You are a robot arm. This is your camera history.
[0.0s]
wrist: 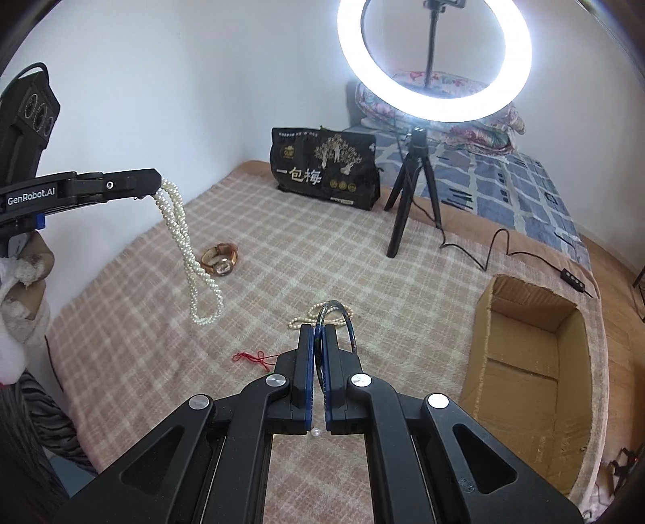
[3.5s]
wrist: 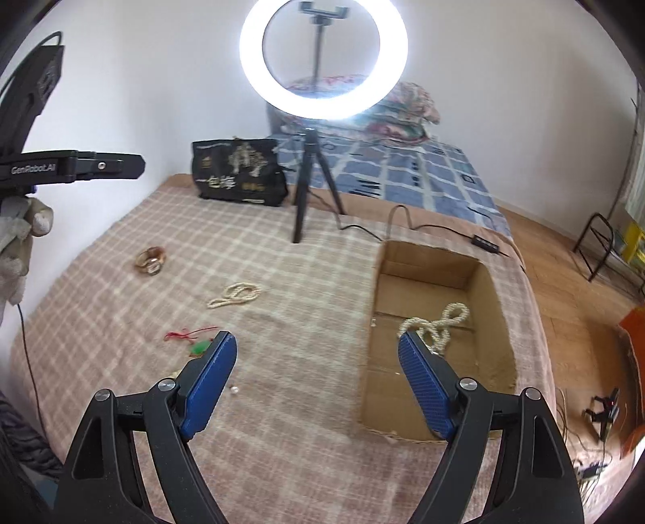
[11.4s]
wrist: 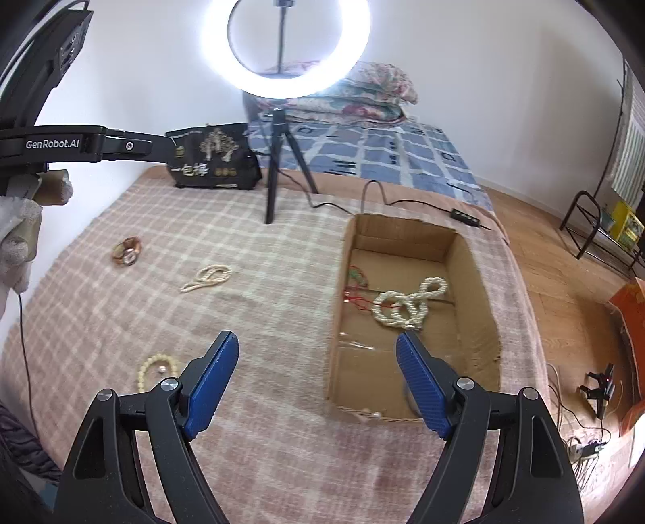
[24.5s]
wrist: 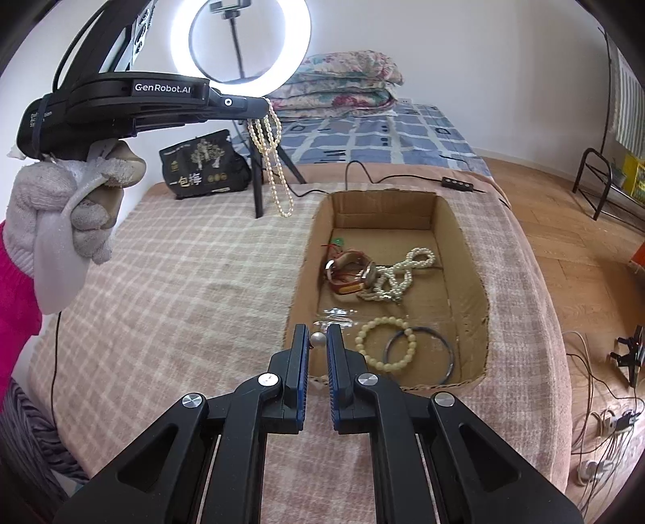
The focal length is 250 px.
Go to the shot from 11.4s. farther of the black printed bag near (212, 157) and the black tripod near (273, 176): black printed bag
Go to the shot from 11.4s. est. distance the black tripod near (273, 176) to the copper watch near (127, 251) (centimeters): 30
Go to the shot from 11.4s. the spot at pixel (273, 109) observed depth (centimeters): 35
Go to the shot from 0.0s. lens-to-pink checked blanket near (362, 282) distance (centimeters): 34
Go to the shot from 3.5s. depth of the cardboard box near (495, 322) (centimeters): 25
